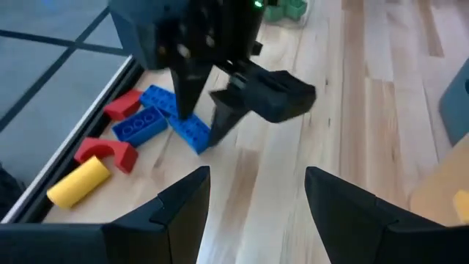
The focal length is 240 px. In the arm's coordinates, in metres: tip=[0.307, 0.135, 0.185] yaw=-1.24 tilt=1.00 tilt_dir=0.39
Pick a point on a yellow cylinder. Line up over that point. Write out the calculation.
Yellow cylinder: pixel (66, 193)
Spot straight below the gripper: (262, 252)
Offset right in the picture ~ -0.213 m
Offset up in the picture ~ 0.054 m
Picture right, in the arm's axes = (cos(yaw), sin(yaw)) = (cos(-1.24), sin(-1.24)) = (0.325, -0.946)
Picture up, in the arm's axes = (-sin(yaw), cos(yaw)) = (0.946, 0.325)
Move = offset right * picture right + offset up * picture up = -0.213 * (0.325, -0.946) + 0.054 * (0.946, 0.325) = (-0.018, 0.219) m
Goal = tip + move = (0.307, 0.135) + (-0.018, 0.219) = (0.289, 0.354) m
Length of the move = sqrt((-0.018)**2 + 0.219**2) = 0.220 m
Lined up already (within 0.02 m)? 0.220 >= 0.02, so no
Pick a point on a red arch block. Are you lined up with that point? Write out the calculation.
Red arch block: pixel (100, 147)
Spot straight below the gripper: (262, 252)
Offset right in the picture ~ -0.193 m
Offset up in the picture ~ 0.114 m
Picture right, in the arm's axes = (cos(yaw), sin(yaw)) = (cos(-1.24), sin(-1.24)) = (0.325, -0.946)
Picture up, in the arm's axes = (-sin(yaw), cos(yaw)) = (0.946, 0.325)
Move = offset right * picture right + offset up * picture up = -0.193 * (0.325, -0.946) + 0.114 * (0.946, 0.325) = (0.045, 0.220) m
Goal = tip + move = (0.307, 0.135) + (0.045, 0.220) = (0.352, 0.355) m
Length of the move = sqrt(0.045**2 + 0.220**2) = 0.225 m
Lined up (within 0.02 m)? 0.225 >= 0.02, so no
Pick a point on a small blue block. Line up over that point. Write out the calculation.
Small blue block: pixel (145, 124)
Spot straight below the gripper: (262, 252)
Offset right in the picture ~ -0.148 m
Offset up in the picture ~ 0.154 m
Picture right, in the arm's axes = (cos(yaw), sin(yaw)) = (cos(-1.24), sin(-1.24)) = (0.325, -0.946)
Picture up, in the arm's axes = (-sin(yaw), cos(yaw)) = (0.946, 0.325)
Move = offset right * picture right + offset up * picture up = -0.148 * (0.325, -0.946) + 0.154 * (0.946, 0.325) = (0.098, 0.190) m
Goal = tip + move = (0.307, 0.135) + (0.098, 0.190) = (0.405, 0.325) m
Length of the move = sqrt(0.098**2 + 0.190**2) = 0.214 m
Lined up already (within 0.02 m)? 0.214 >= 0.02, so no
